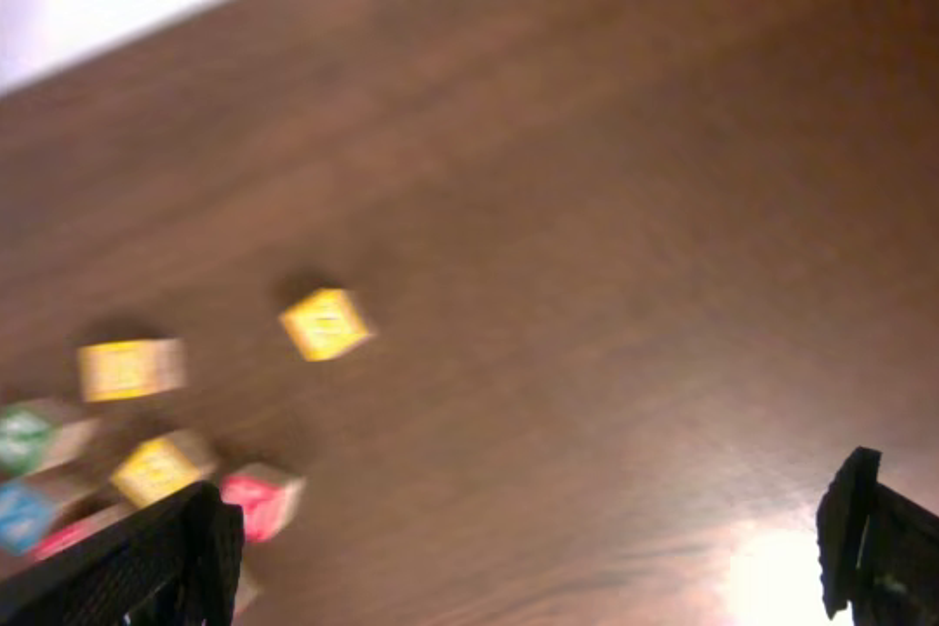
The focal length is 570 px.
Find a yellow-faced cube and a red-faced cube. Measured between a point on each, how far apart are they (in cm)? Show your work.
Yellow-faced cube: pixel (131, 367), depth ~ 30.8 cm
Red-faced cube: pixel (261, 487), depth ~ 30.9 cm
Gap across the image ~ 9.8 cm
Depth gap = 30.9 - 30.8 = 0.1 cm
Distance = sqrt(gap across the image**2 + depth gap**2) = sqrt(9.8**2 + 0.1**2) = 9.8 cm
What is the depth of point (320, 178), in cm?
34.1
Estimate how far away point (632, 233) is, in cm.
34.2
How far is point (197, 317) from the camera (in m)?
0.341
